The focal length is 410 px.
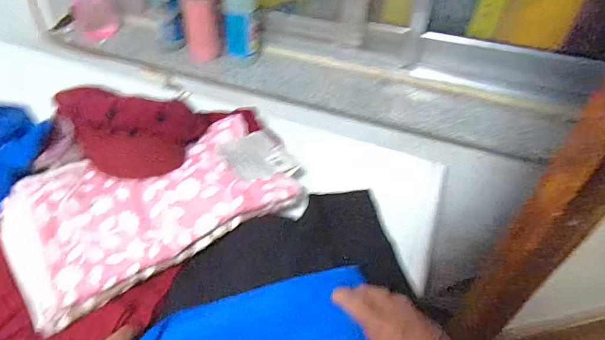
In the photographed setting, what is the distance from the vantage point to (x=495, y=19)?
77.9 cm

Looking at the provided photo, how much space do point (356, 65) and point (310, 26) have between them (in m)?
0.125

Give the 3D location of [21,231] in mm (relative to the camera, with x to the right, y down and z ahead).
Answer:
(-298, 65, 413)

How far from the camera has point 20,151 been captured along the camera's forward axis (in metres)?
0.476

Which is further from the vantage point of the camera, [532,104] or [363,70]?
[363,70]

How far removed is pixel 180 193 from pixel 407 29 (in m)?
0.533

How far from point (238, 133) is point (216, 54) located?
0.366 metres

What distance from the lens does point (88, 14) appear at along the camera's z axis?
881 mm

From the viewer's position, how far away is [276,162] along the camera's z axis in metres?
0.563

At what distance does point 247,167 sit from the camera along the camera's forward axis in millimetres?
528

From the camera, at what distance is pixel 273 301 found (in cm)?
42.6

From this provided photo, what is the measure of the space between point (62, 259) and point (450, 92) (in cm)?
71.0

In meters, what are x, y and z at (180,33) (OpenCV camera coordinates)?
(-0.262, -0.292, 0.853)

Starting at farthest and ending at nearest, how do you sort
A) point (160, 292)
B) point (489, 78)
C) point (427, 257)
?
point (489, 78) → point (427, 257) → point (160, 292)

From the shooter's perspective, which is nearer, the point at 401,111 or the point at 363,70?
the point at 401,111

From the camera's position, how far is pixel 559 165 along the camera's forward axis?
351mm

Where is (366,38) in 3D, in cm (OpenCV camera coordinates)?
(12.3, -26.1, 82.7)

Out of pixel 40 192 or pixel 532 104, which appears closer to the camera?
pixel 40 192

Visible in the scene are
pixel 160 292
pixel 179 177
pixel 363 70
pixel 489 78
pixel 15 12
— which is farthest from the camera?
pixel 15 12

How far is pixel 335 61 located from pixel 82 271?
0.645 metres

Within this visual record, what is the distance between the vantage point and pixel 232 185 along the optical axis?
1.618ft

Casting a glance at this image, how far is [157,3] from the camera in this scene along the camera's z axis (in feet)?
2.666

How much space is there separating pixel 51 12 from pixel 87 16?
9.9cm
